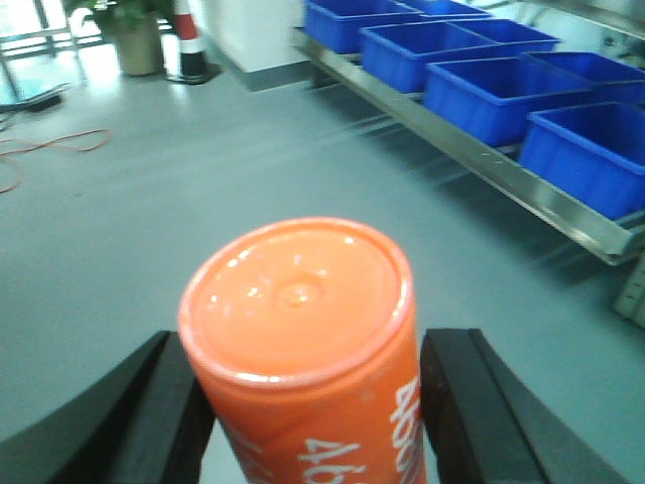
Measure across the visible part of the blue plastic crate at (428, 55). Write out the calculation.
Actual size: about 49.1 cm
Edge pixels: (363, 62), (494, 50)
Size in the image = sqrt((494 - 363)^2 + (62 - 50)^2) = 132 px
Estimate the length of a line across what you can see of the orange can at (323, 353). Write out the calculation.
Actual size: about 4.6 cm
Edge pixels: (191, 362), (415, 347)
Size in the image = sqrt((415 - 191)^2 + (362 - 347)^2) = 225 px
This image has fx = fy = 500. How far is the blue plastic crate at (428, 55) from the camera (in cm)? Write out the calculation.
Depth = focal length * actual size / size in the image = 500 * 49.1 / 132 = 186.0 cm
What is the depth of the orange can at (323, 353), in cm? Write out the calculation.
Depth = focal length * actual size / size in the image = 500 * 4.6 / 225 = 10.2 cm
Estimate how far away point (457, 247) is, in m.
1.720
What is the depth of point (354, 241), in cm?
11.6
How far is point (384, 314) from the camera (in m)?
0.098
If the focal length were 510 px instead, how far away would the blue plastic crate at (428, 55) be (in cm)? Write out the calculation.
Depth = focal length * actual size / size in the image = 510 * 49.1 / 132 = 189.7 cm
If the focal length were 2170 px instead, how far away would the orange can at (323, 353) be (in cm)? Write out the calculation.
Depth = focal length * actual size / size in the image = 2170 * 4.6 / 225 = 44.4 cm
